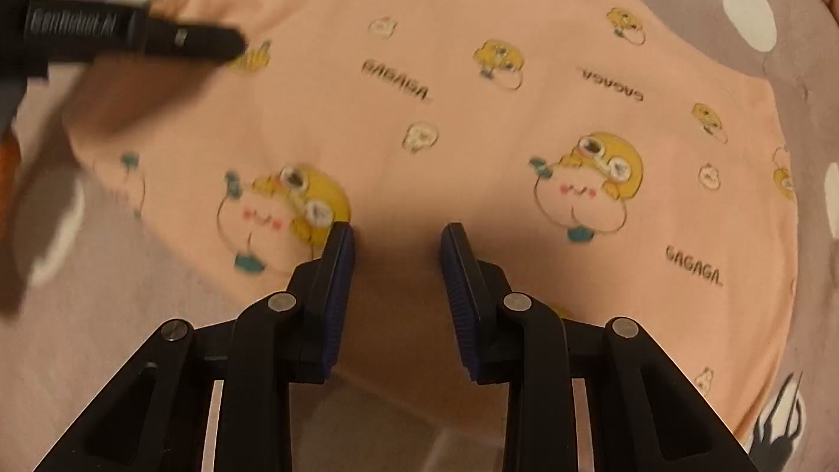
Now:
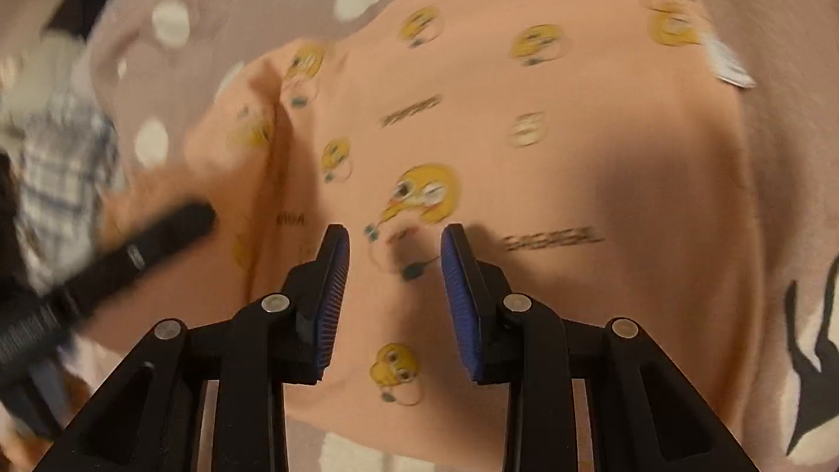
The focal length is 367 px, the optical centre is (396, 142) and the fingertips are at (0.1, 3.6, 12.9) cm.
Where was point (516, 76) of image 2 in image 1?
[697, 130]
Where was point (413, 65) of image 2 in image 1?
[617, 50]
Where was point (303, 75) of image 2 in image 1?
out of view
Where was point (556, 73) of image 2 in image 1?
[721, 152]
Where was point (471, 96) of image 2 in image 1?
[666, 116]
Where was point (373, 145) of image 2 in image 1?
[561, 84]
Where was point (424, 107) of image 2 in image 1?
[628, 93]
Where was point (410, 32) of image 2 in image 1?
[615, 21]
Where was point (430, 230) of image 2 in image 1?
[606, 201]
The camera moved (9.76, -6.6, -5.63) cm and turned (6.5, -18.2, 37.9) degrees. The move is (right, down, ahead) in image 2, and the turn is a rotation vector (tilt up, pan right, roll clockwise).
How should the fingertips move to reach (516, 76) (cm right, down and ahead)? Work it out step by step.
Same point in image 1: (697, 130)
Lens distortion: too large to triangulate
Depth by eye: about 14.6 cm
Right of the camera: about 5.0 cm
Down from the camera: about -2.8 cm
From the fingertips = (right, down, depth) - fingertips = (5.0, -2.8, 14.6) - (0.1, 3.6, 12.9) = (4.9, -6.4, 1.7) cm
Between the fingers? no
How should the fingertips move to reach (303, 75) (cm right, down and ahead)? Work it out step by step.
Same point in image 1: out of view, so can't triangulate
Depth by eye: about 23.4 cm
Right of the camera: about -6.2 cm
Down from the camera: about -4.5 cm
From the fingertips = (right, down, depth) - fingertips = (-6.2, -4.5, 23.4) - (0.1, 3.6, 12.9) = (-6.3, -8.1, 10.5) cm
Between the fingers? no
